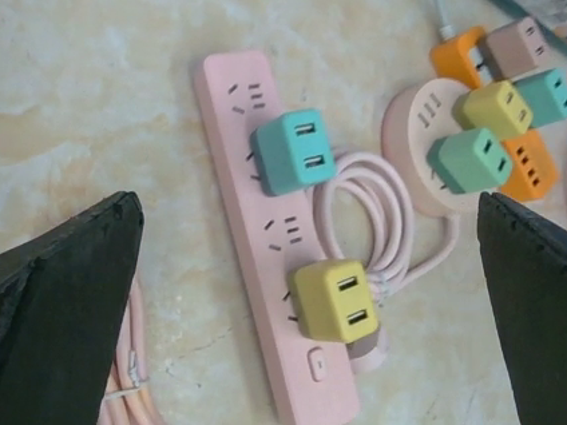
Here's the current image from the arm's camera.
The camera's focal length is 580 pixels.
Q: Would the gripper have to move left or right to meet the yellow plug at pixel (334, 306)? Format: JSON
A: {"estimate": "right"}
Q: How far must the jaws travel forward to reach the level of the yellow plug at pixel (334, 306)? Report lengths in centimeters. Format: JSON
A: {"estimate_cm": 4.2}
